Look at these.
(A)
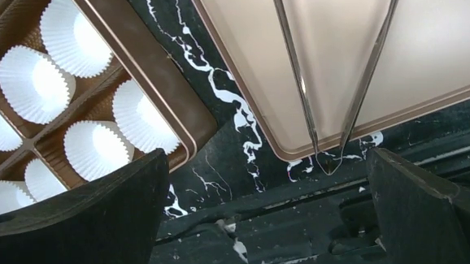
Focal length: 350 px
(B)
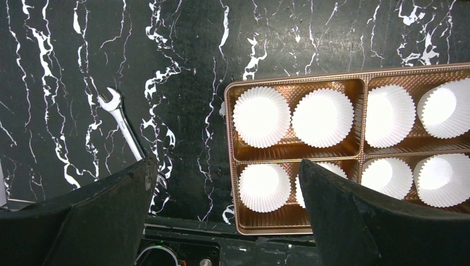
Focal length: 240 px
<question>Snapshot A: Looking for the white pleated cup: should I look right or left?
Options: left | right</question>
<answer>left</answer>
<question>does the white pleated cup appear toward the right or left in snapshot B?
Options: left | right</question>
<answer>right</answer>
